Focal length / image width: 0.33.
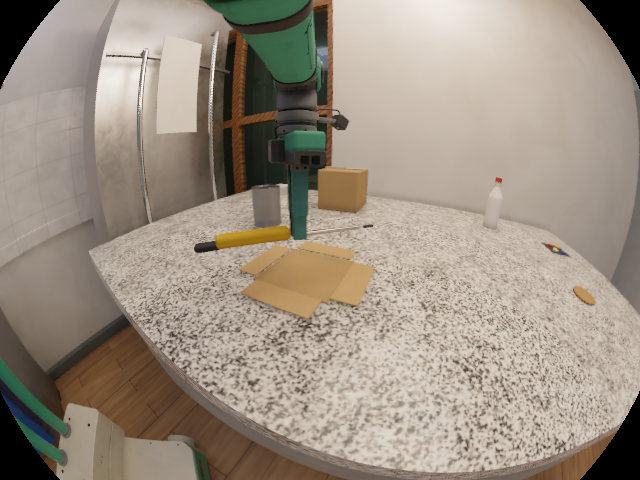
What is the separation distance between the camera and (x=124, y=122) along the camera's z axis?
61.8 cm

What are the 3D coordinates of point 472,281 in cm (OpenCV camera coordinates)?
(34.4, 9.4, 39.0)

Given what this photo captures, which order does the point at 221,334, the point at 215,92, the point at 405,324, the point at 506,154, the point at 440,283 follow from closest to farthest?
the point at 221,334 < the point at 405,324 < the point at 440,283 < the point at 506,154 < the point at 215,92

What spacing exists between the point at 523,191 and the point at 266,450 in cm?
190.3

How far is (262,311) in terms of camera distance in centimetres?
32.5

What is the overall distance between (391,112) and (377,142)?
0.634ft

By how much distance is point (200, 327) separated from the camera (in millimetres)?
276

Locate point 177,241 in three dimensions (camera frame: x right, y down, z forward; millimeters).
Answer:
(-454, 5, 575)

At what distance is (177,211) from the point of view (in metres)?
1.084

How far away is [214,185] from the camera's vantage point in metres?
1.157

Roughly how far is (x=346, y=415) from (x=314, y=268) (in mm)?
307

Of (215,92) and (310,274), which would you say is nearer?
(310,274)

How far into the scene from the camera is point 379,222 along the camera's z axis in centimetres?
75.4

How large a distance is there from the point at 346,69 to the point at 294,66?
1131 mm

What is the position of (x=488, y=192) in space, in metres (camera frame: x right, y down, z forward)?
(0.932, -0.263, 0.902)

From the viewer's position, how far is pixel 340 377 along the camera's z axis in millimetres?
217

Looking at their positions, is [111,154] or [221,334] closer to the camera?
[221,334]

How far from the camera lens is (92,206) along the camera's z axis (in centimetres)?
80.8

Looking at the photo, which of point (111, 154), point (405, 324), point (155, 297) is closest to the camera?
point (405, 324)

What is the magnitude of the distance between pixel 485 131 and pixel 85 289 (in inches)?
113.16

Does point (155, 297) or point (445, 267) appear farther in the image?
point (445, 267)

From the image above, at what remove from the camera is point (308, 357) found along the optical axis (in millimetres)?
245

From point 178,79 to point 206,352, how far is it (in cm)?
130.6
